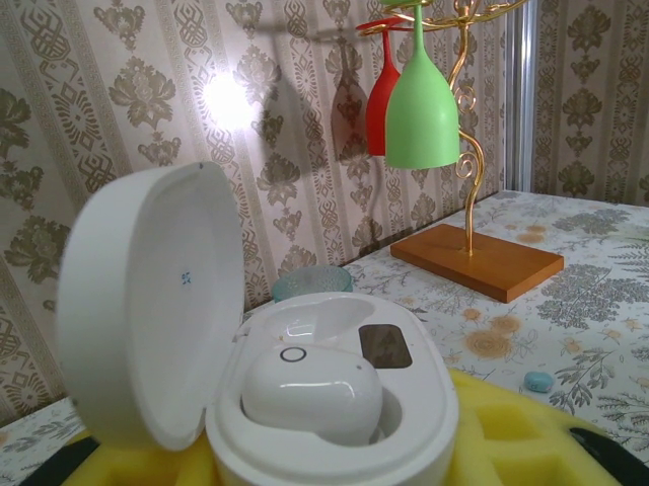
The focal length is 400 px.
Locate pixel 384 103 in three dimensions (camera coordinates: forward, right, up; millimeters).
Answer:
(528, 76, 188)

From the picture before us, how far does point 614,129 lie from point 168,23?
0.745 metres

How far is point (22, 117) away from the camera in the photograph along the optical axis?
376 mm

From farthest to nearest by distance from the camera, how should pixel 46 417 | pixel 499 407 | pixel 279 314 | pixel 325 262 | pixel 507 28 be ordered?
pixel 507 28 > pixel 325 262 > pixel 46 417 > pixel 279 314 > pixel 499 407

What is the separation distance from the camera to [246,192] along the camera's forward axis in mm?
526

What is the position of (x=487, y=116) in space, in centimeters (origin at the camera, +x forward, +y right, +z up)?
(79.3, 32.1, 25.6)

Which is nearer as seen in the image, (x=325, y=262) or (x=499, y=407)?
(x=499, y=407)

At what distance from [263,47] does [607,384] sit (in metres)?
0.515

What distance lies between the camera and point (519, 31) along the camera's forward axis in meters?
0.750

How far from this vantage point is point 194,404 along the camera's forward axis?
0.206 ft

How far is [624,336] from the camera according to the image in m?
0.384

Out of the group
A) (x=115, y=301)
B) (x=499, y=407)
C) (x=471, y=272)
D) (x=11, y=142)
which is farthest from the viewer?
(x=471, y=272)

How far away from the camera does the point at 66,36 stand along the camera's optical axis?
0.381 m

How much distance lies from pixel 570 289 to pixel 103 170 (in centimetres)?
55.5

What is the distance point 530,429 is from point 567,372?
0.356 meters

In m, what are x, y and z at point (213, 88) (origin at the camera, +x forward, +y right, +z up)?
(0.472, -0.138, 0.186)

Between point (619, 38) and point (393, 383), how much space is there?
849mm

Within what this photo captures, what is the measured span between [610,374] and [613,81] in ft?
1.903

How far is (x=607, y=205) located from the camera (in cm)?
69.4

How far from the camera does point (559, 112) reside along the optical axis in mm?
771

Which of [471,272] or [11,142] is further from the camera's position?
[471,272]

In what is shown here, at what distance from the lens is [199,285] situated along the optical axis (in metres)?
0.085

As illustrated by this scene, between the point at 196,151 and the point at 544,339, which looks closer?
the point at 544,339
